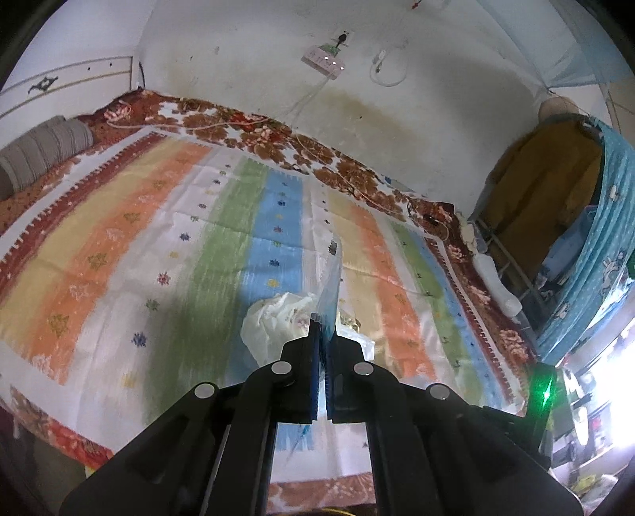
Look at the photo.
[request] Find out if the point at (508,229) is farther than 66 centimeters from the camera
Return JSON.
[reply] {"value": true}
